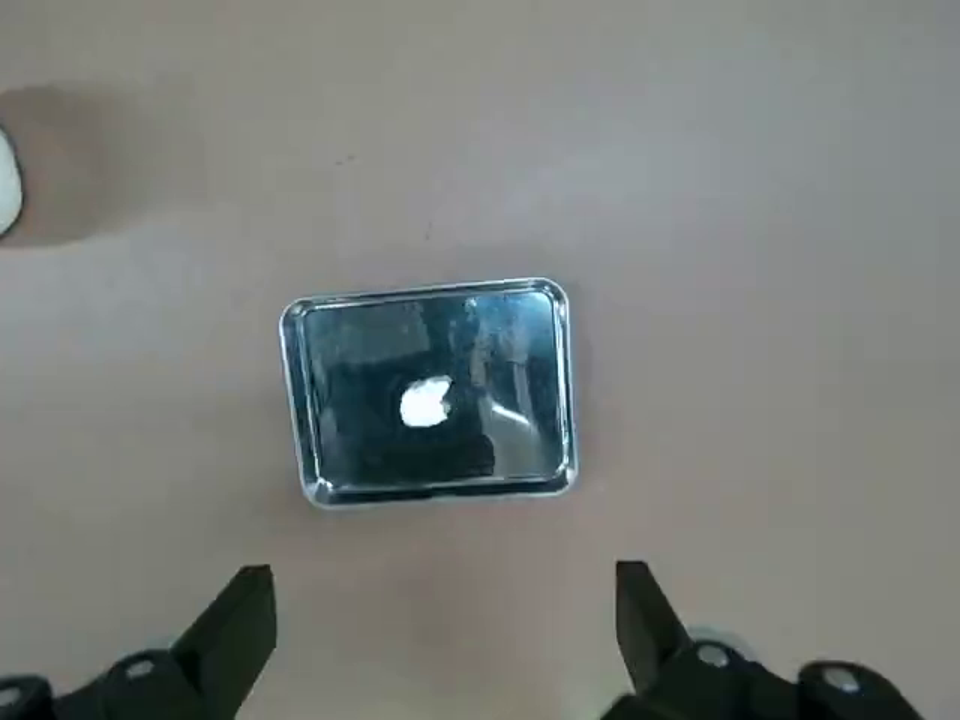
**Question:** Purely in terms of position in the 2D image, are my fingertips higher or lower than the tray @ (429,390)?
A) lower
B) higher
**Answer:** A

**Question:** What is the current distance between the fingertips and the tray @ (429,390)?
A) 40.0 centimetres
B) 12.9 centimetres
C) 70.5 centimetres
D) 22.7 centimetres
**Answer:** A

